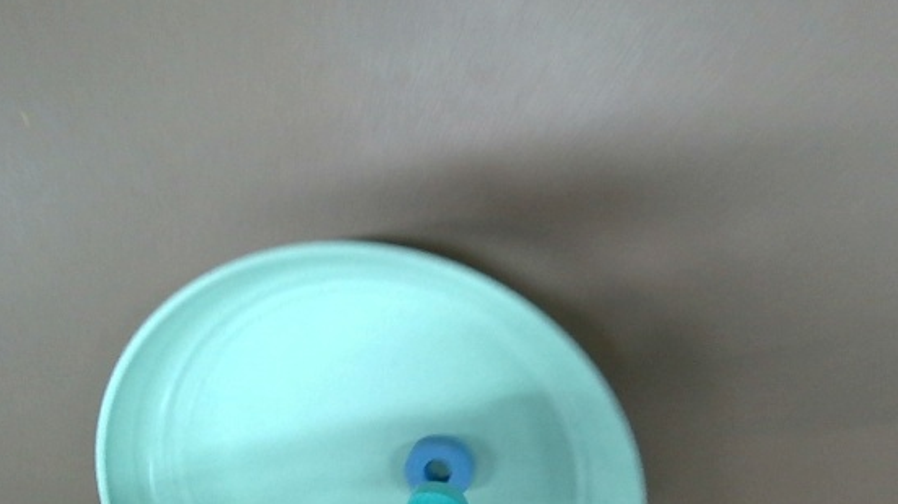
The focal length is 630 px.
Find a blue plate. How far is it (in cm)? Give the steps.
Position in the image: (269, 402)
Edge pixels: (97, 446), (631, 434)
Apparent span = √((631 - 97)² + (446 - 434)²) = 534 px
True span ≈ 18.5 cm
Distance from the camera = focal length × true span / apparent span = 630 × 18.5 / 534 = 21.8 cm
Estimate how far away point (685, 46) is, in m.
0.193
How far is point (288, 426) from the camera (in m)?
0.234
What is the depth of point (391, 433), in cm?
23.3
